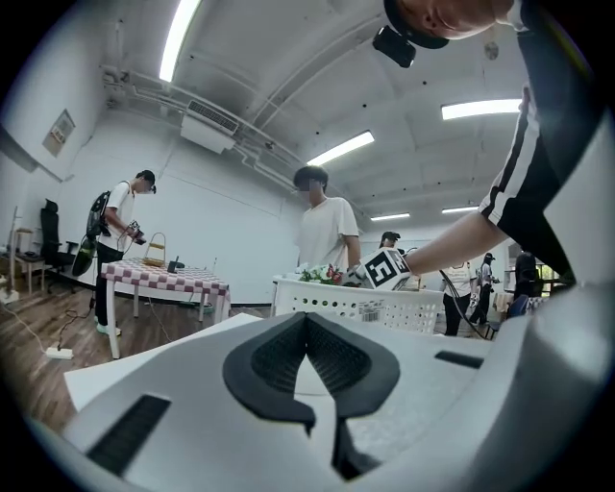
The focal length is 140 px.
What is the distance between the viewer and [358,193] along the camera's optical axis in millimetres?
4576

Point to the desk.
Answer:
[103,372]

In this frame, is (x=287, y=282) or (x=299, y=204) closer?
(x=287, y=282)

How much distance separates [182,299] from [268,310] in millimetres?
1702

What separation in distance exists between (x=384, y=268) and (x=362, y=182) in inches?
172.50

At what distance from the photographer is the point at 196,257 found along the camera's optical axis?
2.18m

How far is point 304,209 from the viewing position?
4032mm

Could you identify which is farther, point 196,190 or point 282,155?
point 282,155

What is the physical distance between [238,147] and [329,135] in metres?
1.76

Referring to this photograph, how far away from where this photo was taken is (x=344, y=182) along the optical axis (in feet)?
13.48

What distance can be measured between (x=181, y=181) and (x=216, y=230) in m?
1.09

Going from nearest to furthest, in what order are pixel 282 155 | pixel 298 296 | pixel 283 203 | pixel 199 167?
pixel 298 296 → pixel 199 167 → pixel 282 155 → pixel 283 203

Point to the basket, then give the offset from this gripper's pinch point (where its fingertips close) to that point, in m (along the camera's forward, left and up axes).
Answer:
(356,306), offset (0.100, -0.070, -0.046)

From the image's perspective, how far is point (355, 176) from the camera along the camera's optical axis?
12.287 ft

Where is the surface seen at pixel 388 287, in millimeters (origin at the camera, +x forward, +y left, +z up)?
(245, -154, -84)

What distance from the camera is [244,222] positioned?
282.9 cm

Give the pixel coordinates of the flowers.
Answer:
[321,275]

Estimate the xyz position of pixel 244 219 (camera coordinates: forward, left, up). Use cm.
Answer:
(282.8, 126.9, 48.0)

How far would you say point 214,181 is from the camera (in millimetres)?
2355

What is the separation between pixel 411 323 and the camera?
210 millimetres
